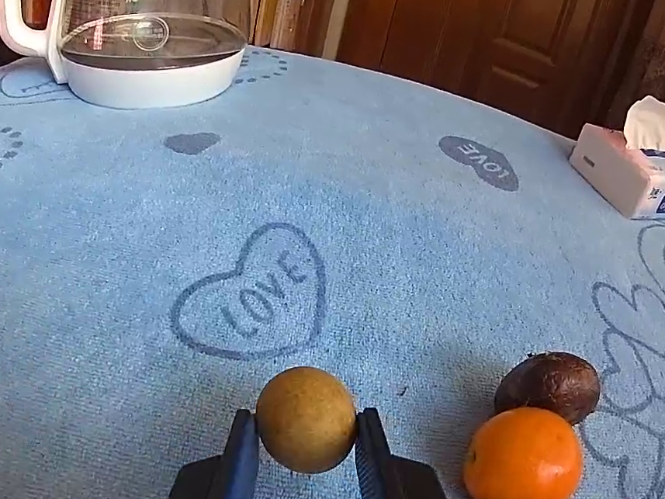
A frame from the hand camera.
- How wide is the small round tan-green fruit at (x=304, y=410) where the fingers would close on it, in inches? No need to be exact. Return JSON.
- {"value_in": 1}
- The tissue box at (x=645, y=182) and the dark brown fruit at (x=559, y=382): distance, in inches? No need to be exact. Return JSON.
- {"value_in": 11}
